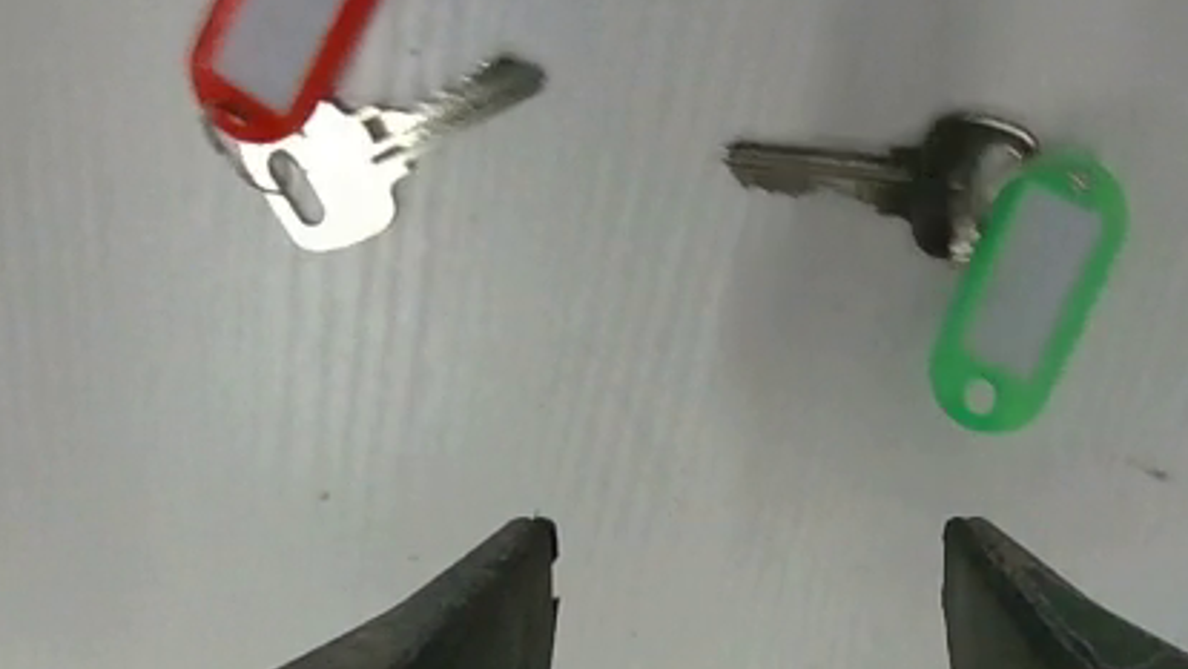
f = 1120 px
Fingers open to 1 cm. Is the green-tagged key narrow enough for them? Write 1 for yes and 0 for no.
0

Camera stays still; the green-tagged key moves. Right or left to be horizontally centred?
left

